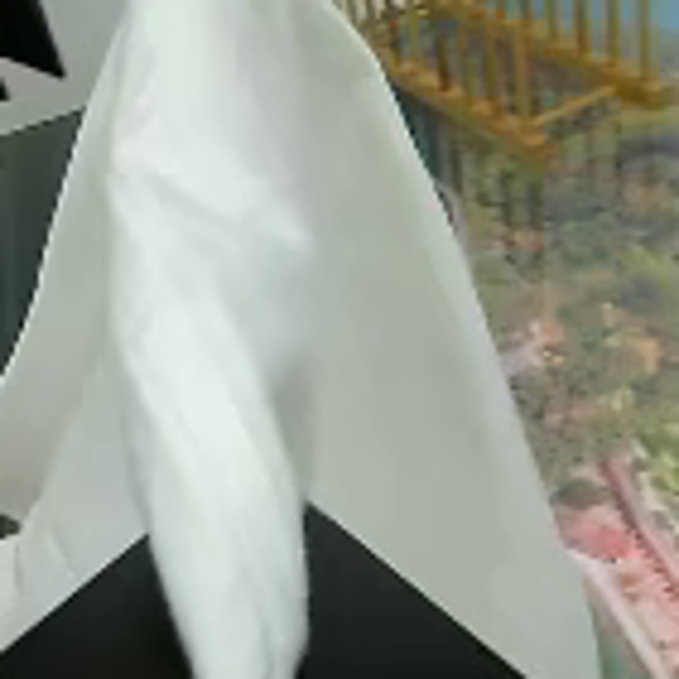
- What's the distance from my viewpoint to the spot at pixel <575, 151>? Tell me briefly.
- Maybe 88.2 centimeters.
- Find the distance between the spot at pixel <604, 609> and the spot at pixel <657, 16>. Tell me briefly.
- Roughly 71.9 centimeters.
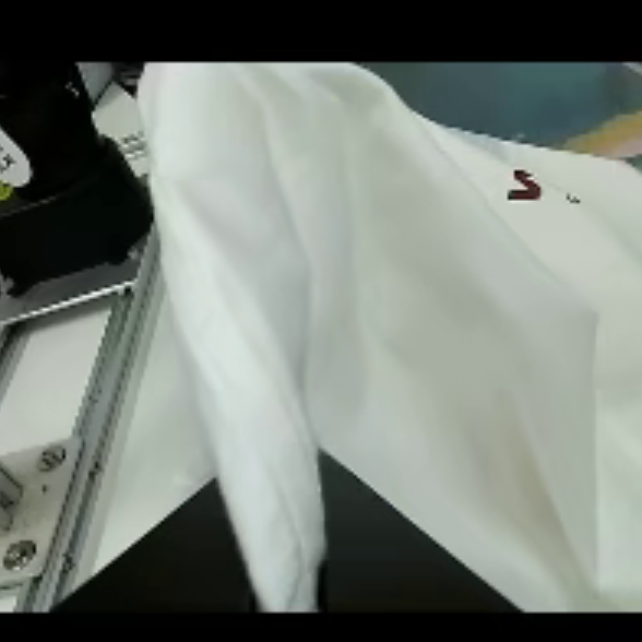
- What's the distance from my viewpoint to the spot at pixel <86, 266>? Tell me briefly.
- Maybe 67.5 centimeters.
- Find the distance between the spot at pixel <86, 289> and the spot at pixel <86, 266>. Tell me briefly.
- Roughly 3.1 centimeters.
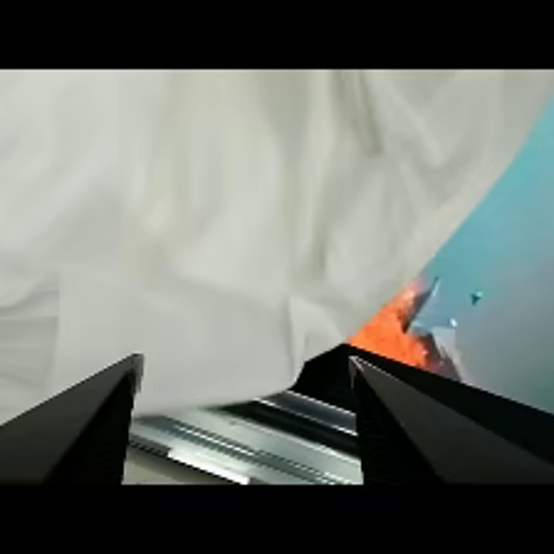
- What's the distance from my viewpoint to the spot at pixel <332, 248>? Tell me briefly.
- Maybe 29.2 centimeters.
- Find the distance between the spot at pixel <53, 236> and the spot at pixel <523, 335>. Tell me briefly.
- Roughly 25.7 centimeters.
